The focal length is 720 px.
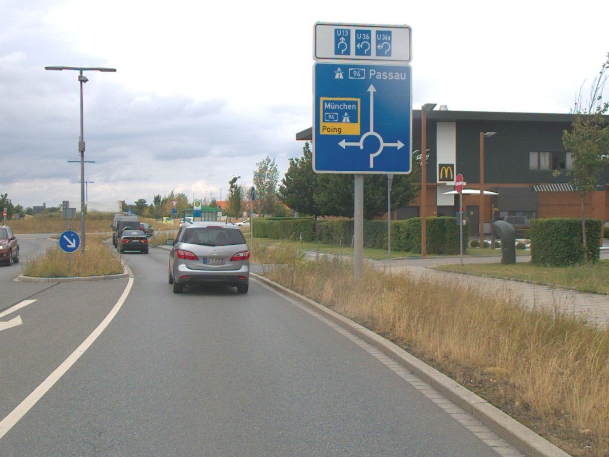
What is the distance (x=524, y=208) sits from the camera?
57.6 meters

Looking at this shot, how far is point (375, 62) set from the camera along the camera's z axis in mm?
17856

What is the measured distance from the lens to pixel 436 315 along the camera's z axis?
10442 millimetres

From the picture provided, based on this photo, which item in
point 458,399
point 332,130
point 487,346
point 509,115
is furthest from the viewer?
point 509,115

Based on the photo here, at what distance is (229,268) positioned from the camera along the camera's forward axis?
51.3 feet

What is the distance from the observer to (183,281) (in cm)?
1545

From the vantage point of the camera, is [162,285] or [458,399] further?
[162,285]

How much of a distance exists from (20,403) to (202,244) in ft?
30.8

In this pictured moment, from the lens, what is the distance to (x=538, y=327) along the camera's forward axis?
31.9 feet

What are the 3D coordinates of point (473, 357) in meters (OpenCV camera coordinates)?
(1.63, 1.19, 7.05)

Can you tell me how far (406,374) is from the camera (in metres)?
7.63

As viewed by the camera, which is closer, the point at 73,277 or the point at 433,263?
the point at 73,277

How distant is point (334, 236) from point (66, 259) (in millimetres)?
23509

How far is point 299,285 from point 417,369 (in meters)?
9.66

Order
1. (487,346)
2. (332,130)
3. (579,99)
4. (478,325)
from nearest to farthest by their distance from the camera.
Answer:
(487,346), (478,325), (332,130), (579,99)

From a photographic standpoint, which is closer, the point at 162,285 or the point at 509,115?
the point at 162,285

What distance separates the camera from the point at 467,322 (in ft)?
32.7

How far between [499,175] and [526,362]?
173 feet

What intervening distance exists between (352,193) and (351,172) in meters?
20.2

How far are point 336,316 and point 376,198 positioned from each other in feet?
84.4

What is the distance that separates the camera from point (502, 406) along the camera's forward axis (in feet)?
19.4

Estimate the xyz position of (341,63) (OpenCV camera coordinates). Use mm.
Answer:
(919, -3911, 17907)

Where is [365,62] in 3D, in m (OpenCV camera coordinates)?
(1.51, -3.89, 17.82)
